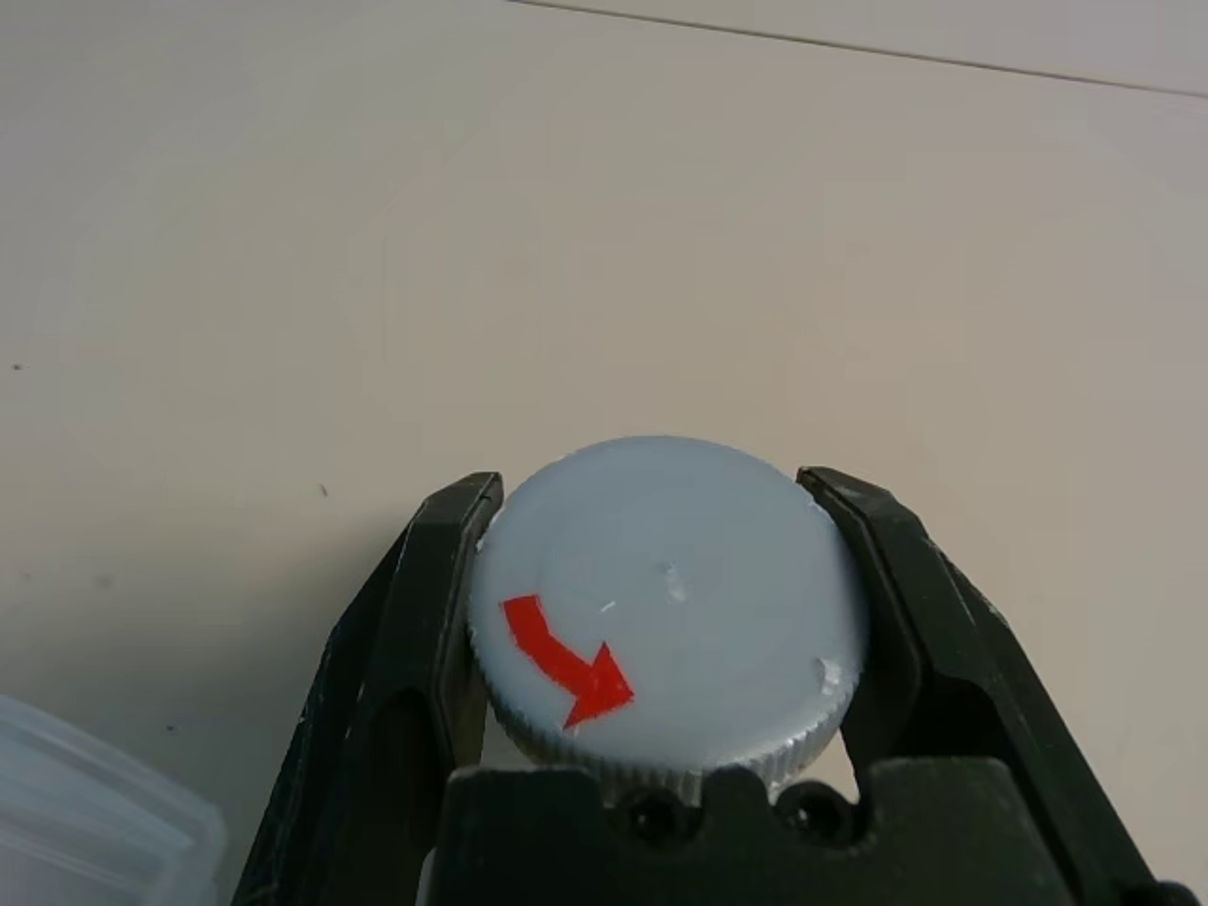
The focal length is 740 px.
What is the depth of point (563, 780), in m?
0.06
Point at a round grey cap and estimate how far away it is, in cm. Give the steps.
Position in the image: (672, 603)
Edges: (474, 559), (863, 662)
Span in pixels = √((863 - 474)² + (662 - 559)²) = 402 px
Actual span ≈ 5.1 cm
Distance from the camera = focal length · actual span / span in pixels = 740 · 5.1 / 402 = 9.4 cm
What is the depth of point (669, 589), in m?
0.09
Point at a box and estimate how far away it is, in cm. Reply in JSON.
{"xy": [78, 812], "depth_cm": 11.9}
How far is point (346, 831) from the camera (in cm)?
6.6
